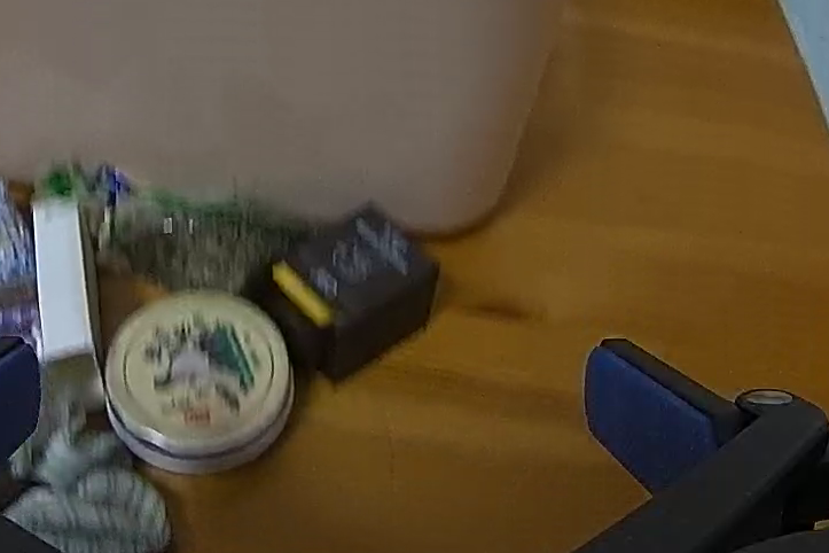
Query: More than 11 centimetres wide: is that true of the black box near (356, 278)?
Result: No
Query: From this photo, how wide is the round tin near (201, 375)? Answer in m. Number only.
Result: 0.053
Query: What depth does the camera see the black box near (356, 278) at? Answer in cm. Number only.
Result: 24.6
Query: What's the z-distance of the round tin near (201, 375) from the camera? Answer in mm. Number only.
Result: 233
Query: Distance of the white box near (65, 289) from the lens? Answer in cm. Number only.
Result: 23.8
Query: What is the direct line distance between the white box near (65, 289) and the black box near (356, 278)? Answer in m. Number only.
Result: 0.084
